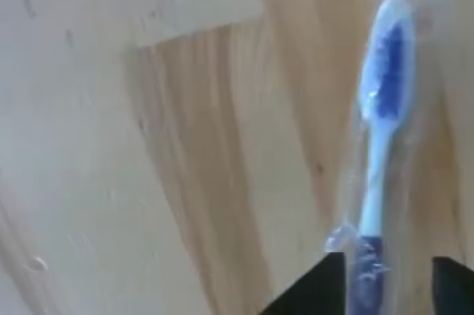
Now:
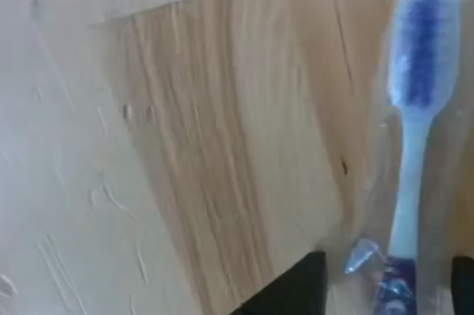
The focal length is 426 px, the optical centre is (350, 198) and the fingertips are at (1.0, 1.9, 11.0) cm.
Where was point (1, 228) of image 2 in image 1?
[36, 217]
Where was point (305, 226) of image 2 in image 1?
[288, 218]
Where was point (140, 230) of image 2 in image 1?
[152, 221]
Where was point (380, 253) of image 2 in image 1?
[356, 235]
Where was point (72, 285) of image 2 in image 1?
[95, 264]
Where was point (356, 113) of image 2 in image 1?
[330, 126]
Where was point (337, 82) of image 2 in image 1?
[318, 101]
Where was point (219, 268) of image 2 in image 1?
[217, 253]
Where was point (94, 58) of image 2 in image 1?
[116, 80]
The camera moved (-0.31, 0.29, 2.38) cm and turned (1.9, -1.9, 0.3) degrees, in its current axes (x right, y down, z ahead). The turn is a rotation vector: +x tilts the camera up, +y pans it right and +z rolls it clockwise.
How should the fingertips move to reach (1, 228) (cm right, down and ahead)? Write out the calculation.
Match in image 1: (36, 217)
Lens distortion: small
Without the rotation = (36, 217) rotated by (-1.9, 1.9, -0.3) degrees = (57, 232)
Disparity in x = 57 - 1 = 56 px
Pixels from centre = 57 - 350 = -293 px
Depth = (focal length * move right - pixels from centre * move ahead) / disparity = (426 * (-0.31) - (-293) * 2.38) / 56 = (-132.06 - (-697.34)) / 56 = 565.28 / 56 = 10.1 cm
Right of the camera = (x - centre x) * depth / focal length = (1 - 350) * 10.1 / 426 = -8.3 cm
Down from the camera = (y - centre y) * depth / focal length = (228 - 198) * 10.1 / 426 = 0.7 cm
Offset = (right, down, depth) - fingertips = (-8.3, 0.7, 10.1) - (1.0, 1.9, 11.0) = (-9.3, -1.2, -0.9) cm
If I closed now, would that point be between the fingertips? no
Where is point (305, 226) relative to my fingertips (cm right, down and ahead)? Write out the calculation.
Match in image 1: (288, 218)
Lens distortion: small
Without the rotation = (288, 218) rotated by (-1.9, 1.9, -0.3) degrees = (302, 232)
Disparity in y = 232 - 226 = 6 px, too small to triangulate
Depth by eye ~ 10.4 cm
Right of the camera = (x - centre x) * depth / focal length = (305 - 350) * 10.4 / 426 = -1.1 cm
Down from the camera = (y - centre y) * depth / focal length = (226 - 198) * 10.4 / 426 = 0.7 cm
Offset = (right, down, depth) - fingertips = (-1.1, 0.7, 10.4) - (1.0, 1.9, 11.0) = (-2.1, -1.2, -0.6) cm
If I closed now, would that point be between the fingertips? maybe
